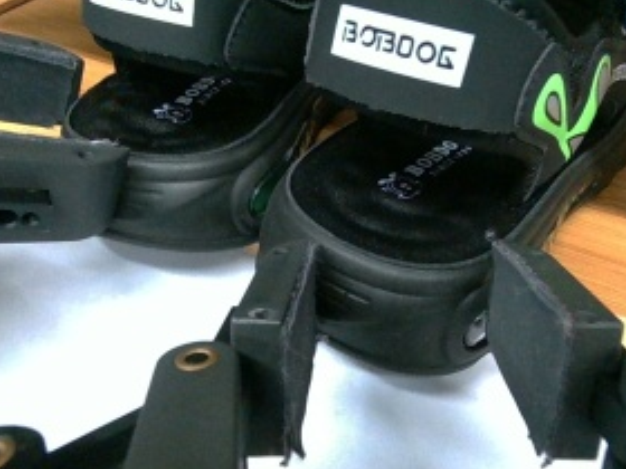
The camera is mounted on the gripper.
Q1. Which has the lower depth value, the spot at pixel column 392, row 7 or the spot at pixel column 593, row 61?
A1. The spot at pixel column 392, row 7 is closer.

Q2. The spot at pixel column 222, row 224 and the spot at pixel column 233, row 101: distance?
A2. ~1.6 in

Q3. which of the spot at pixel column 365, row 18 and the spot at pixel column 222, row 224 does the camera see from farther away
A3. the spot at pixel column 222, row 224

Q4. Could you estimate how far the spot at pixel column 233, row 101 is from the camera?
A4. Depth: 6.0 in.

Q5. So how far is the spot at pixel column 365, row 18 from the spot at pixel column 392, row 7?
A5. About 0.2 in apart.

